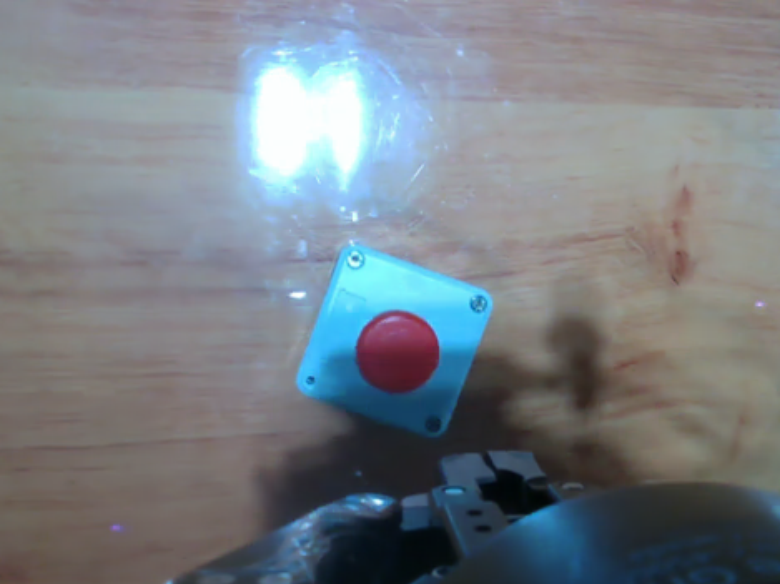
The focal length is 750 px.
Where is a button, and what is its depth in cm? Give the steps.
Position in the image: (399, 340)
Edges: (356, 351), (438, 351)
Apparent size = 438 − 356 = 82 px
Real size ≈ 3.4 cm
Depth = focal length × real size / apparent size = 750 × 3.4 / 82 = 31.1 cm
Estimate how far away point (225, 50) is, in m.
0.384
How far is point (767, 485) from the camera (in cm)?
41.5
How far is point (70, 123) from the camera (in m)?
0.387
